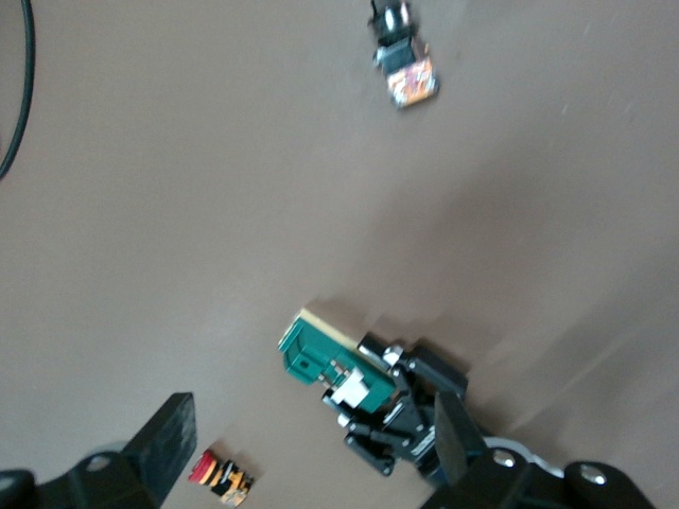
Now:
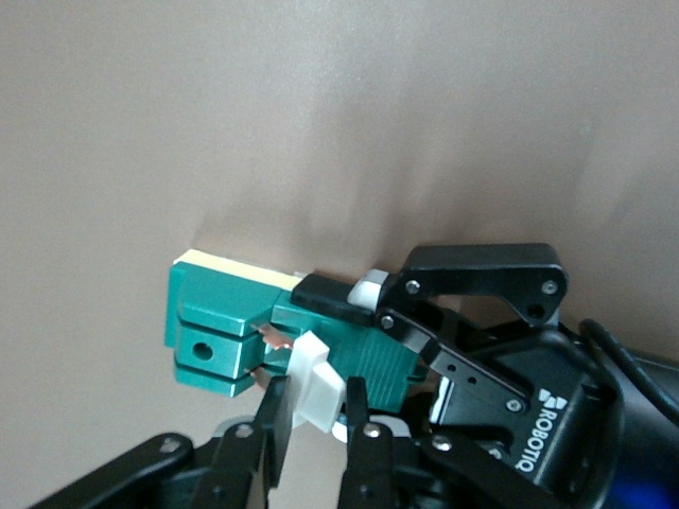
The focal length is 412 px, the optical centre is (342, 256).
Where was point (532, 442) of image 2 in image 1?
[421, 444]
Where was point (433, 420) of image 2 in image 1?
[385, 422]
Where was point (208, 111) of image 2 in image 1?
[337, 260]
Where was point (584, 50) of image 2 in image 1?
[501, 302]
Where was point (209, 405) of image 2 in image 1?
[279, 375]
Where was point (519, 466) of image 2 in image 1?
[412, 451]
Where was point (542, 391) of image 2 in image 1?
[432, 427]
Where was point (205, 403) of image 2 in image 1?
[277, 374]
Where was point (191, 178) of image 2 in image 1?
[317, 282]
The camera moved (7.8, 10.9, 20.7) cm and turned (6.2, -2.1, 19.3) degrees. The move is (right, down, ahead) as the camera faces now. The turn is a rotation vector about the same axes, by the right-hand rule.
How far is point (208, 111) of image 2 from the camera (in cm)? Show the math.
In image 1: (337, 260)
Lens distortion: small
Corrected for the turn = (337, 260) rotated by (-6.2, 2.1, -19.3) degrees = (361, 303)
Disparity in y = 303 - 111 = 192 px
Pixels from centre = 303 - 256 = 47 px
Depth = (focal length * move down - pixels from centre * move ahead) / disparity = (412 * 10.9 - 47 * 20.7) / 192 = (4490.8 - 972.9) / 192 = 3517.9 / 192 = 18.3 cm
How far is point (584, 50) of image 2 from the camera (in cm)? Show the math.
In image 1: (501, 302)
Lens distortion: small
Corrected for the turn = (501, 302) rotated by (-6.2, 2.1, -19.3) degrees = (534, 288)
Disparity in y = 288 - 50 = 238 px
Pixels from centre = 288 - 256 = 32 px
Depth = (focal length * move down - pixels from centre * move ahead) / disparity = (412 * 10.9 - 32 * 20.7) / 238 = (4490.8 - 662.4) / 238 = 3828.4 / 238 = 16.1 cm
